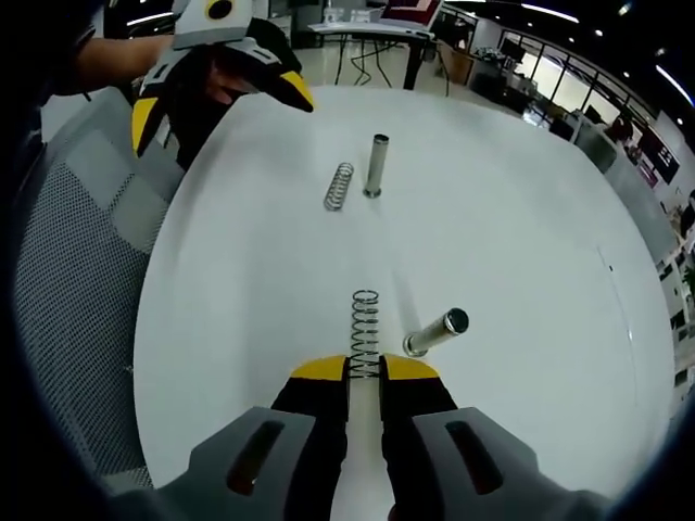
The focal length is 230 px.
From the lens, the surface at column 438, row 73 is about 326 cm away.
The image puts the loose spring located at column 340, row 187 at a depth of 20 cm.
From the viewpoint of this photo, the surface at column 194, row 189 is 20 cm away.
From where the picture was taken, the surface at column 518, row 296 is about 16 cm away.
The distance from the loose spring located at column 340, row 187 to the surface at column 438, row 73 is 500 cm.
